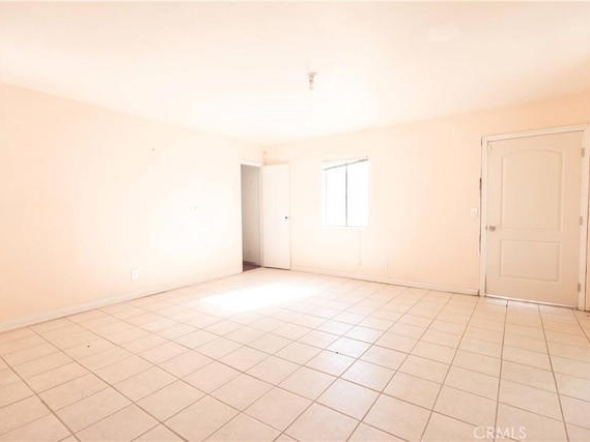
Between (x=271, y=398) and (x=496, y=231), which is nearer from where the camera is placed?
(x=271, y=398)

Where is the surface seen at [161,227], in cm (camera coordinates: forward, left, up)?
(445, 196, -9)

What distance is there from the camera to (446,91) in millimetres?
3224

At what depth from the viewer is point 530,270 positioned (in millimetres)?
3623

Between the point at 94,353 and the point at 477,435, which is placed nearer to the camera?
the point at 477,435

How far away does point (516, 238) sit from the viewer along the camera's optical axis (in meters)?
3.68

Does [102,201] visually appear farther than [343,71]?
Yes

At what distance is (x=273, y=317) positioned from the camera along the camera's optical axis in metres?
3.39

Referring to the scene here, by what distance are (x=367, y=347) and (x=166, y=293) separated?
3.06m

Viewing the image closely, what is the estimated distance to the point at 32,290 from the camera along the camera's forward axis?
327cm

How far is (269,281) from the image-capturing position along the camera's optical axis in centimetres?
508

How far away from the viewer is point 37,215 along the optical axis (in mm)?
3300

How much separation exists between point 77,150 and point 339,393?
150 inches

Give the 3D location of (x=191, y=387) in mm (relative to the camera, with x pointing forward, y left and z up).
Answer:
(2092, 714, -1155)

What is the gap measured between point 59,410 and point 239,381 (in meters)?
1.08

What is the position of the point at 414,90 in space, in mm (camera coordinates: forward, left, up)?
(3209, -1303, 1422)

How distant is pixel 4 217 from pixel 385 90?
4.13 meters

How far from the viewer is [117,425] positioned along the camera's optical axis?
5.73ft

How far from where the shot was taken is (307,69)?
8.95ft

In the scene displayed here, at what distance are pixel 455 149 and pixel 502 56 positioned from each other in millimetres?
1705

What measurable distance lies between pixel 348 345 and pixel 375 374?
0.49m

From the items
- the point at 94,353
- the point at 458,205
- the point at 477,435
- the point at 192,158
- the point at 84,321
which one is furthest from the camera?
the point at 192,158

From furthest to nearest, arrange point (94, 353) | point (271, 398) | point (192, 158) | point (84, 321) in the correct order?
point (192, 158), point (84, 321), point (94, 353), point (271, 398)
